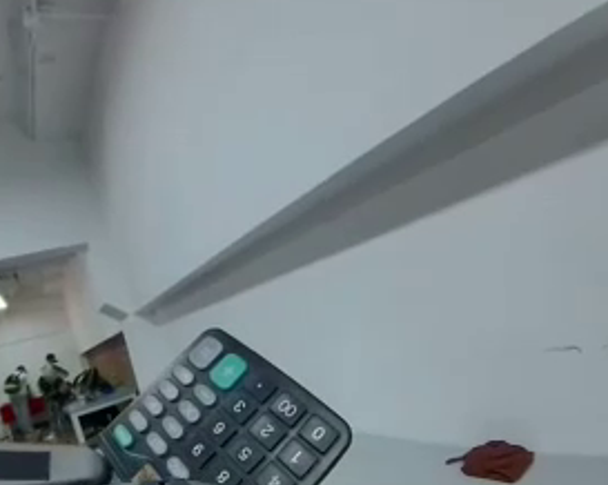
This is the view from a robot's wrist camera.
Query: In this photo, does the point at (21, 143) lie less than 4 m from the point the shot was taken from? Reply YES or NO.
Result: YES
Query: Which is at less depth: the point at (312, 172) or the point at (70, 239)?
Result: the point at (312, 172)
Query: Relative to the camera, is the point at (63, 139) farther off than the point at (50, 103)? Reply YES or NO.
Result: YES
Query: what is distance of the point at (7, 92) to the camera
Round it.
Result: 1.5 m
